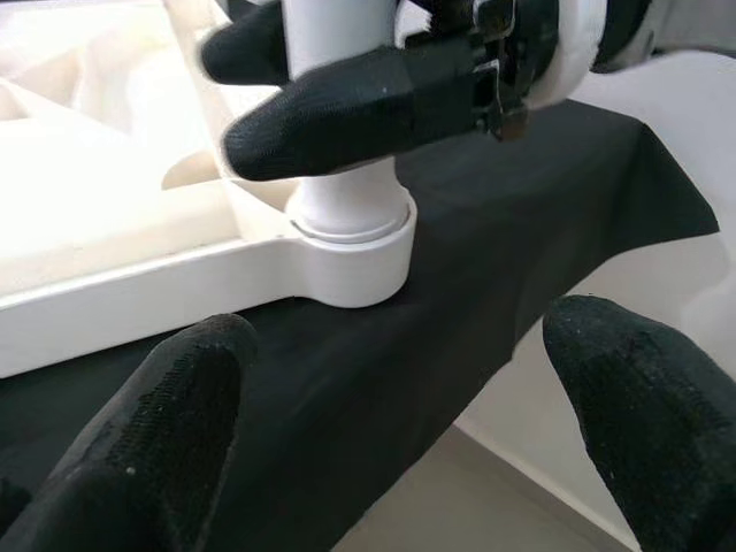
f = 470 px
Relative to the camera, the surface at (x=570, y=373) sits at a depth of 8.9 cm.
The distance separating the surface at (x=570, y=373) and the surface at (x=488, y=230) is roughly 18.9 cm.
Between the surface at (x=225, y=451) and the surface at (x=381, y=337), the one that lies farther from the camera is the surface at (x=381, y=337).
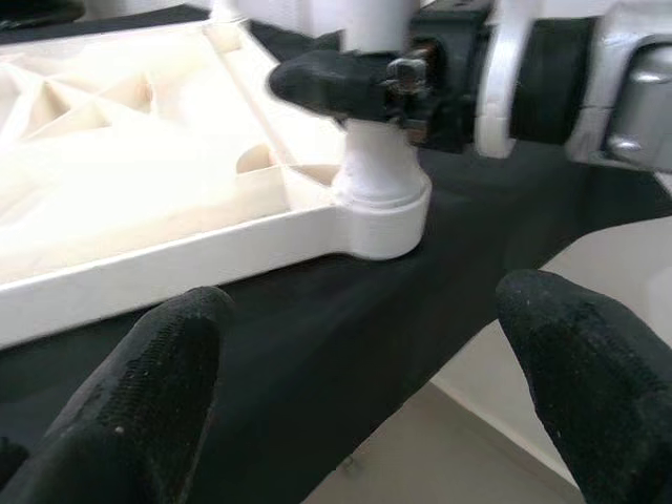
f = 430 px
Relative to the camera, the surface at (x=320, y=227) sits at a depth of 24.6 cm.
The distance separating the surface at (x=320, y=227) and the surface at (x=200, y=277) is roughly 7.2 cm.
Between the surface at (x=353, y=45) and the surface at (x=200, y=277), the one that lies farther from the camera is the surface at (x=200, y=277).
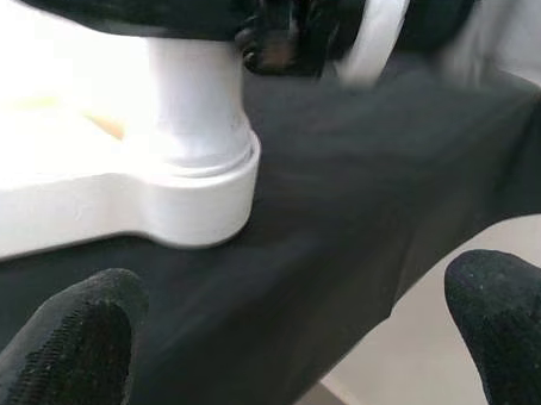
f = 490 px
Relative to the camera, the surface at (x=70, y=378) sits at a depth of 6.7 cm.
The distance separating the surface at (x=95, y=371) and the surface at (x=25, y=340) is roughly 1.1 cm.
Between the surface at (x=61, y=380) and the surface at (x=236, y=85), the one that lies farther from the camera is the surface at (x=236, y=85).
